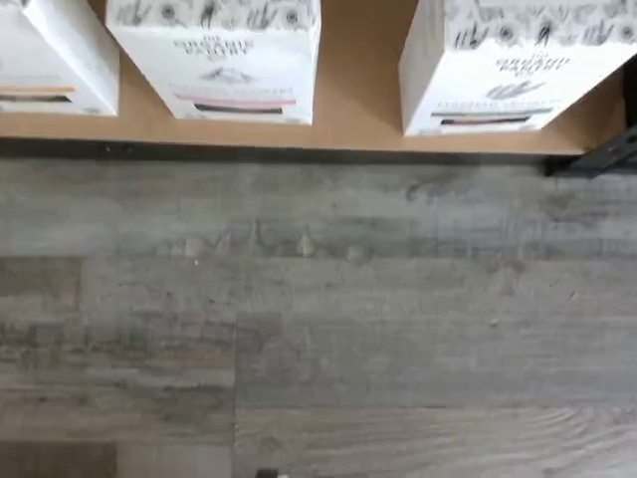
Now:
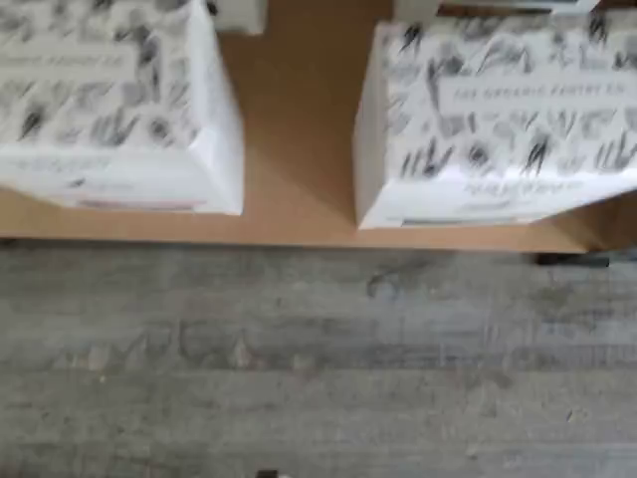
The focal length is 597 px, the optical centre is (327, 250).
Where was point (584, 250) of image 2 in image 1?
[583, 152]
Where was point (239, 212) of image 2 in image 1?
[310, 123]
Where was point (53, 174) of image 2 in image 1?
[204, 62]
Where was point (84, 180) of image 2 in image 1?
[221, 70]
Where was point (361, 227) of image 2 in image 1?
[407, 133]
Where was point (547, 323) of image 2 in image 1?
[554, 222]
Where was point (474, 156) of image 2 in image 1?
[503, 34]
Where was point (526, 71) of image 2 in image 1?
out of view
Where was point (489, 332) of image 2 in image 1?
[506, 228]
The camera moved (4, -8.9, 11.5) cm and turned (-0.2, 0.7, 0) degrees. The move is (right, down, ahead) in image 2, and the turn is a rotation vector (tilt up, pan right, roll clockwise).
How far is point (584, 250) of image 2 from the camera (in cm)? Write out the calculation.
Same point in image 1: (583, 152)
Lens distortion: small
Corrected for the turn = (583, 152) rotated by (0.2, -0.7, 0) degrees = (575, 150)
Disparity in y = 150 - 250 = -100 px
Pixels from centre = 150 - 250 = -100 px
Depth = (focal length × move down - pixels from centre × move ahead) / disparity = (597 × (-8.9) - (-100) × 11.5) / (-100) = (-5313.3 - (-1150)) / (-100) = -4163.3 / (-100) = 41.6 cm
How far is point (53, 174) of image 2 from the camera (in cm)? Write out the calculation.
Same point in image 1: (204, 62)
Lens distortion: small
Corrected for the turn = (204, 62) rotated by (0.2, -0.7, 0) degrees = (196, 59)
Disparity in x = 196 - 53 = 143 px
Pixels from centre = 196 - 327 = -131 px
Depth = (focal length × move right - pixels from centre × move ahead) / disparity = (597 × 4 - (-131) × 11.5) / 143 = (2388 - (-1506.5)) / 143 = 3894.5 / 143 = 27.2 cm
